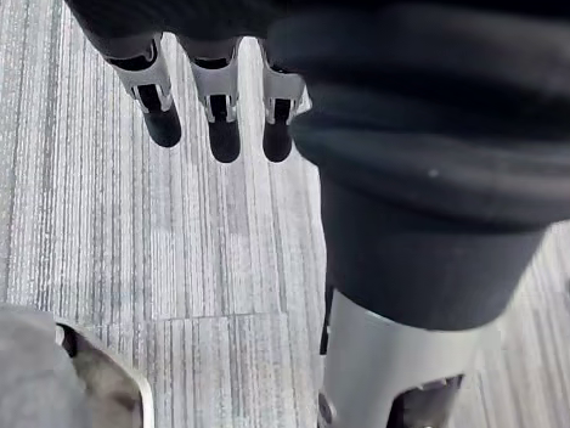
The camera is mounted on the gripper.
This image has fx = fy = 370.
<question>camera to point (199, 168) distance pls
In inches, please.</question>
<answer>21.3in</answer>
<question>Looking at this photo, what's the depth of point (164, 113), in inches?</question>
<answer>6.3in</answer>
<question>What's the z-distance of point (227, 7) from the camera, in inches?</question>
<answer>2.6in</answer>
